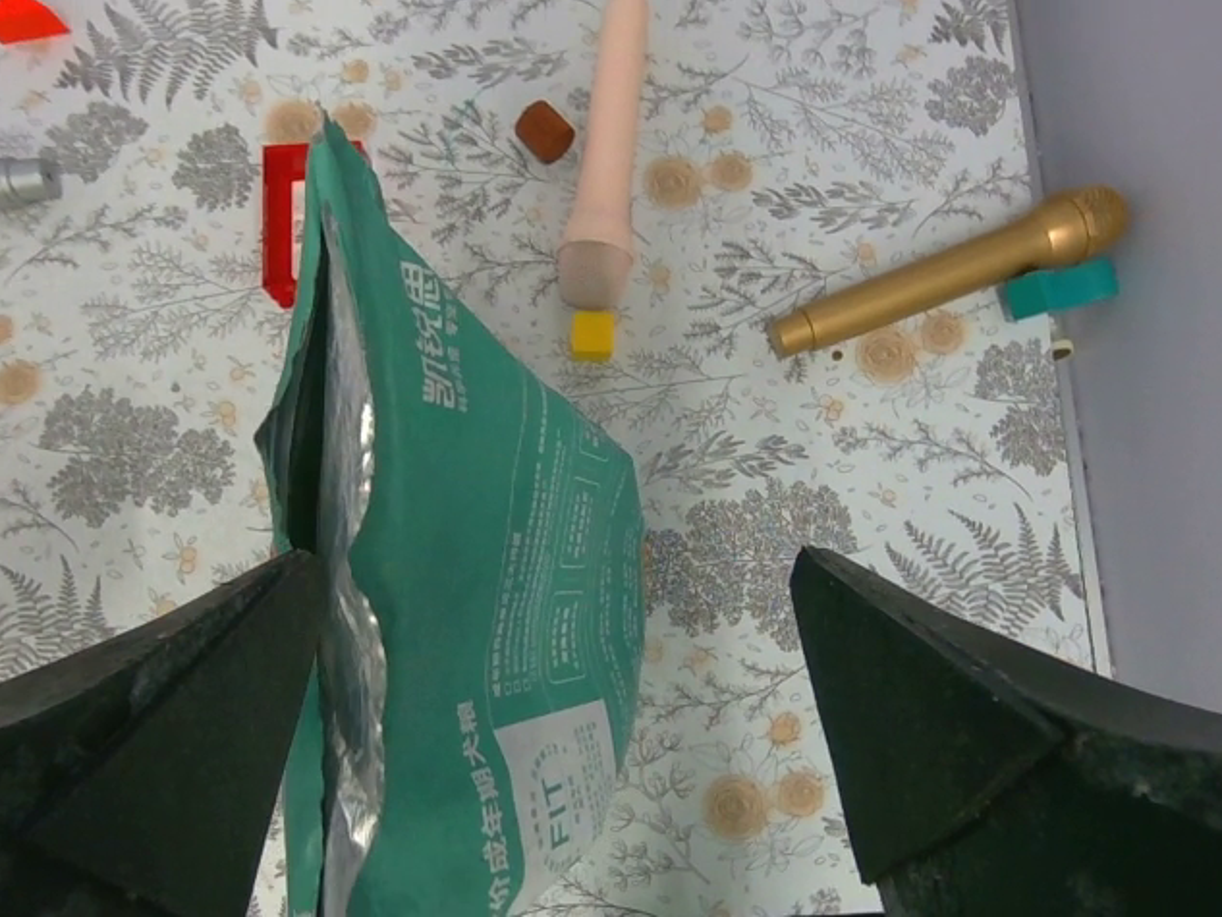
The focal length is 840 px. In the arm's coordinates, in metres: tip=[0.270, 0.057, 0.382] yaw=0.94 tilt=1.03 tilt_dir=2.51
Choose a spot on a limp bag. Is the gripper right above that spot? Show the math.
Limp bag: pixel (452, 487)
Where the gripper would land: (561, 578)
Offset right in the image ~ -0.027 m
Offset up in the image ~ 0.022 m
Image right, in the arm's axes = (cos(yaw), sin(yaw)) = (cos(0.94), sin(0.94)) = (0.590, 0.808)
Image up, in the arm's axes = (-sin(yaw), cos(yaw)) = (-0.808, 0.590)
Move = offset right * image right + offset up * image up = -0.027 * (0.590, 0.808) + 0.022 * (-0.808, 0.590) = (-0.034, -0.009) m
Goal = tip + move = (0.270, 0.057) + (-0.034, -0.009) = (0.236, 0.048) m
Distance to move = sqrt((-0.034)**2 + (-0.009)**2) = 0.035 m
Lined up (within 0.02 m)? 0.035 >= 0.02, so no
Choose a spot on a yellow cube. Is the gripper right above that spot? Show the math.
Yellow cube: pixel (595, 323)
Where the gripper would land: (561, 578)
Offset right in the image ~ 0.019 m
Offset up in the image ~ 0.162 m
Image right, in the arm's axes = (cos(yaw), sin(yaw)) = (cos(0.94), sin(0.94)) = (0.590, 0.808)
Image up, in the arm's axes = (-sin(yaw), cos(yaw)) = (-0.808, 0.590)
Move = offset right * image right + offset up * image up = 0.019 * (0.590, 0.808) + 0.162 * (-0.808, 0.590) = (-0.120, 0.111) m
Goal = tip + move = (0.270, 0.057) + (-0.120, 0.111) = (0.150, 0.168) m
Distance to move = sqrt((-0.120)**2 + 0.111**2) = 0.163 m
Lined up (within 0.02 m)? 0.163 >= 0.02, so no
